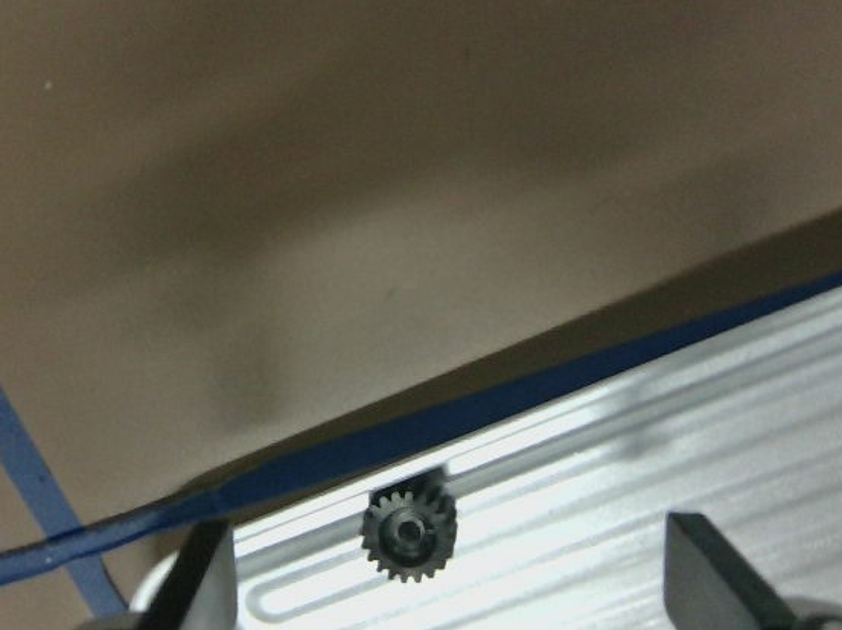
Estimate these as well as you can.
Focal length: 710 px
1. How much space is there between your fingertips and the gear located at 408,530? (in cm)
approx. 0.9cm
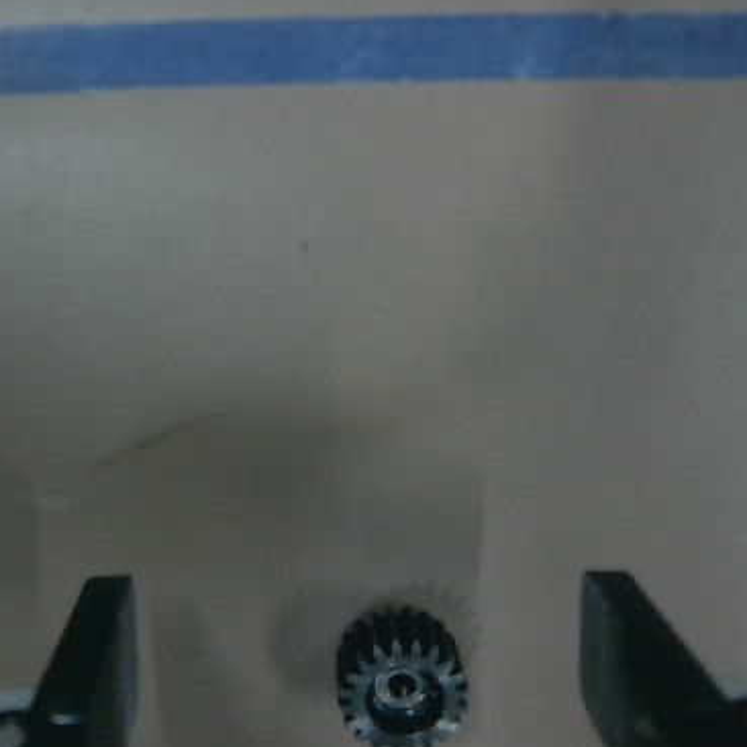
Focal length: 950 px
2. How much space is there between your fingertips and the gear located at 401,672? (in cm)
approx. 1.3cm
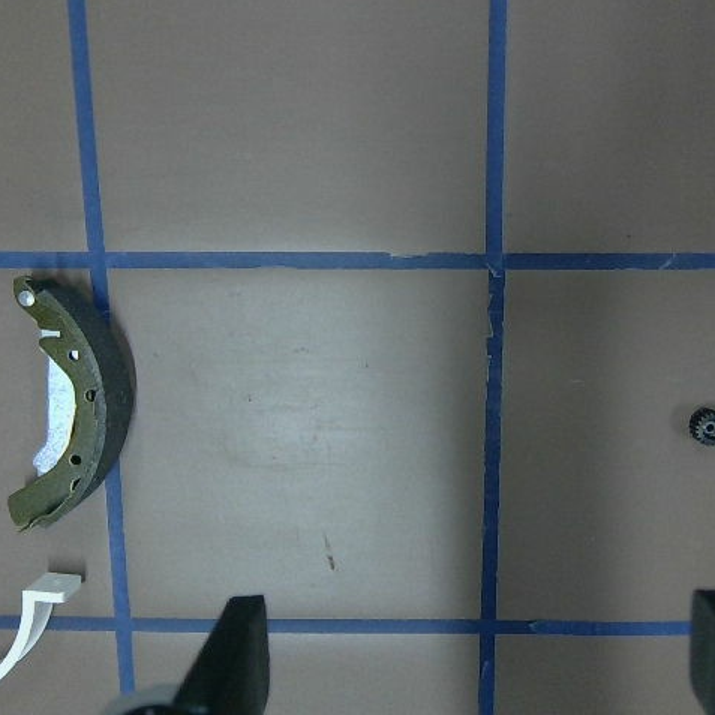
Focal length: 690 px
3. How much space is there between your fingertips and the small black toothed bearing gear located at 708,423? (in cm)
approx. 31.3cm
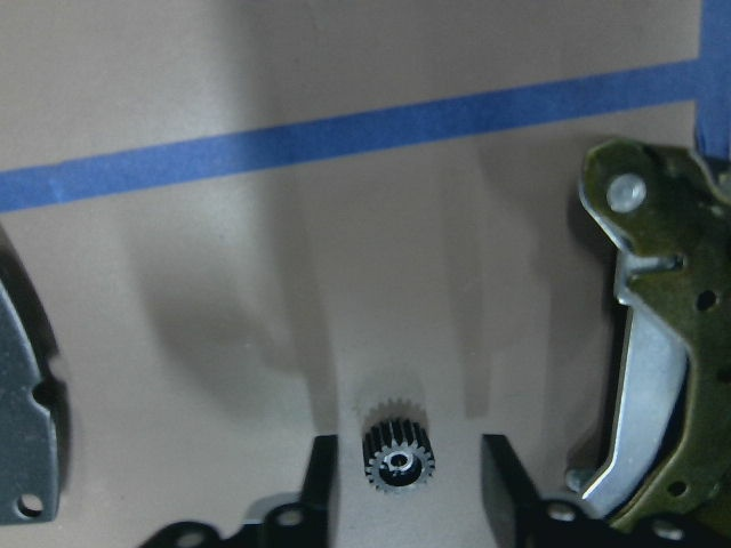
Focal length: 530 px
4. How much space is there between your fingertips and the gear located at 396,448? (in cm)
approx. 0.7cm
